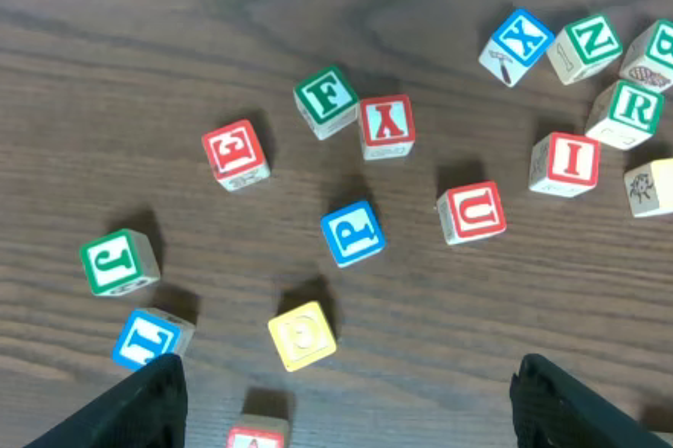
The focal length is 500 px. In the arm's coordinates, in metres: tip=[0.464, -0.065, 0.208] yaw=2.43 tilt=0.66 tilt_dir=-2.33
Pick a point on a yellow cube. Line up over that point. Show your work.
Yellow cube: pixel (299, 328)
Spot straight below the gripper: (331, 336)
Offset right in the image ≈ -0.018 m
Offset up in the image ≈ 0.004 m
Image right, in the arm's axes = (cos(yaw), sin(yaw)) = (cos(2.43), sin(2.43)) = (-0.757, 0.653)
Image up, in the arm's axes = (-sin(yaw), cos(yaw)) = (-0.653, -0.757)
Move = offset right · image right + offset up · image up = -0.018 · (-0.757, 0.653) + 0.004 · (-0.653, -0.757) = (0.011, -0.015) m
Goal = tip + move = (0.464, -0.065) + (0.011, -0.015) = (0.475, -0.080) m
Distance to move = √(0.011² + (-0.015)²) = 0.019 m
Already lined up (within 0.02 m)? 0.019 < 0.02, so yes
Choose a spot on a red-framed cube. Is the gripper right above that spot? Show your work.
Red-framed cube: pixel (231, 145)
Spot straight below the gripper: (331, 336)
Offset right in the image ≈ -0.061 m
Offset up in the image ≈ 0.109 m
Image right, in the arm's axes = (cos(yaw), sin(yaw)) = (cos(2.43), sin(2.43)) = (-0.757, 0.653)
Image up, in the arm's axes = (-sin(yaw), cos(yaw)) = (-0.653, -0.757)
Move = offset right · image right + offset up · image up = -0.061 · (-0.757, 0.653) + 0.109 · (-0.653, -0.757) = (-0.025, -0.122) m
Goal = tip + move = (0.464, -0.065) + (-0.025, -0.122) = (0.439, -0.187) m
Distance to move = √((-0.025)² + (-0.122)²) = 0.125 m
Lined up (within 0.02 m)? 0.125 ≥ 0.02, so no
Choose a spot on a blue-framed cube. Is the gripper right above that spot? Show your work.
Blue-framed cube: pixel (350, 224)
Spot straight below the gripper: (331, 336)
Offset right in the image ≈ 0.010 m
Offset up in the image ≈ 0.062 m
Image right, in the arm's axes = (cos(yaw), sin(yaw)) = (cos(2.43), sin(2.43)) = (-0.757, 0.653)
Image up, in the arm's axes = (-sin(yaw), cos(yaw)) = (-0.653, -0.757)
Move = offset right · image right + offset up · image up = 0.010 · (-0.757, 0.653) + 0.062 · (-0.653, -0.757) = (-0.048, -0.040) m
Goal = tip + move = (0.464, -0.065) + (-0.048, -0.040) = (0.416, -0.105) m
Distance to move = √((-0.048)² + (-0.040)²) = 0.062 m
Lined up (within 0.02 m)? 0.062 ≥ 0.02, so no
